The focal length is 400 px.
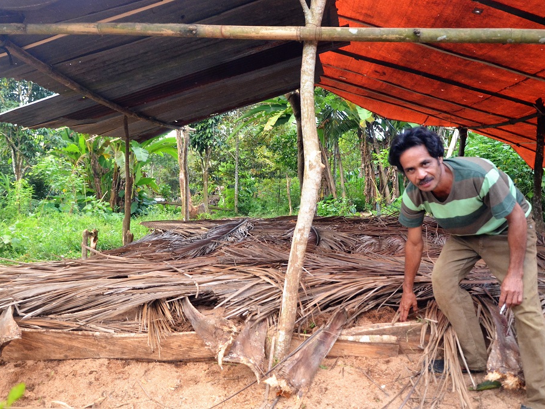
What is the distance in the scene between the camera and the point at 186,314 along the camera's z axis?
92.1 inches

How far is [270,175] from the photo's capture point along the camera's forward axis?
1396cm

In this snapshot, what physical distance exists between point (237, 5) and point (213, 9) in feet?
0.51

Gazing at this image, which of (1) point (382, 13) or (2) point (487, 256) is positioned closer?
(2) point (487, 256)

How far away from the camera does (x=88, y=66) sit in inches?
111

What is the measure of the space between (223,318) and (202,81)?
222cm

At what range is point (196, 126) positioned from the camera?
1120cm

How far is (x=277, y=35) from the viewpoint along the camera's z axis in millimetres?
2175

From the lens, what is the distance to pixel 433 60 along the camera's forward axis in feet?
11.1

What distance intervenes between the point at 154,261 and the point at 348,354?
1.72m

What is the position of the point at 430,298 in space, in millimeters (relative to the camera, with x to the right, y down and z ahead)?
(952, 570, 2433)

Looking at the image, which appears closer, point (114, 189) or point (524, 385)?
point (524, 385)

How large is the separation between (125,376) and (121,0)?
6.92 feet

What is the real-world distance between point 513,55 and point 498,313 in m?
1.89

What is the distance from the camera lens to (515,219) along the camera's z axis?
186 centimetres

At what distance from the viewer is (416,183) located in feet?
6.50

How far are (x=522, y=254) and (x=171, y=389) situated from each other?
190 cm

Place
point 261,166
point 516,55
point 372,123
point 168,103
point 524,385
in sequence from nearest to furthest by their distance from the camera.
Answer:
point 524,385
point 516,55
point 168,103
point 372,123
point 261,166

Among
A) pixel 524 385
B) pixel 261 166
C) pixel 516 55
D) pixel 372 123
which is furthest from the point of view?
pixel 261 166

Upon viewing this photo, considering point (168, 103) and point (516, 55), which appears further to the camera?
point (168, 103)

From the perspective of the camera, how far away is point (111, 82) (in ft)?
10.4

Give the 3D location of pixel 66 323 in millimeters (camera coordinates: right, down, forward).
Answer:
(-1219, 704, 2332)

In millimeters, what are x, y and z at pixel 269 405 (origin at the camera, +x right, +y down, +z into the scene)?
(-17, 1002, 1987)
